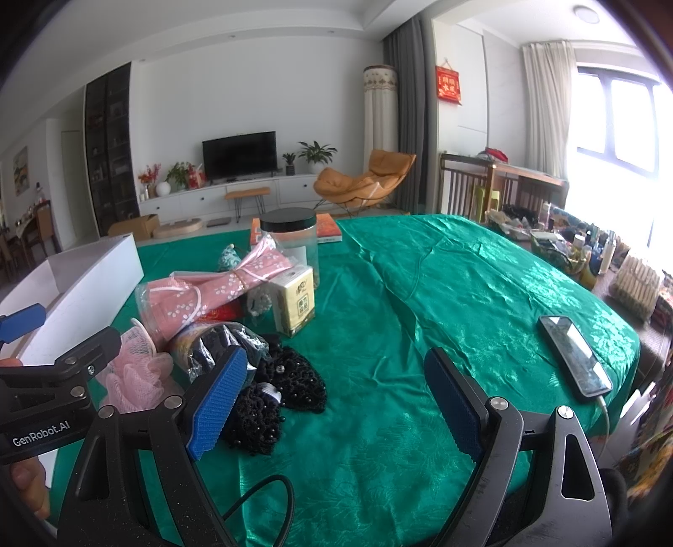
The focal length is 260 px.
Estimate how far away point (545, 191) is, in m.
2.139
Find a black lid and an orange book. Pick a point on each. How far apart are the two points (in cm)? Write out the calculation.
Black lid: at (293, 219), depth: about 33.8 cm
Orange book: at (328, 230), depth: about 57.5 cm
Offset across the image: about 5.1 cm
Depth offset = 57.5 - 33.8 = 23.7 cm
Straight-line distance = sqrt(offset across the image^2 + depth offset^2) = sqrt(5.1^2 + 23.7^2) = 24.2 cm
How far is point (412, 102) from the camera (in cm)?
215.5
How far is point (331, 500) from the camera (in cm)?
13.5
